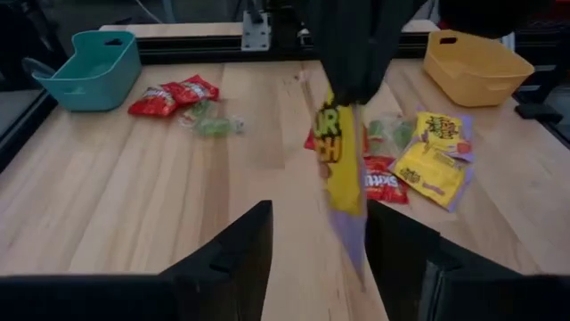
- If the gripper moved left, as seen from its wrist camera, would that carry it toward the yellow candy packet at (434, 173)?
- no
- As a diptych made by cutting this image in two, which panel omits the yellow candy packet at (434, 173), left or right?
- left
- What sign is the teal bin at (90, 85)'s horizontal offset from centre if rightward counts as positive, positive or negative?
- negative
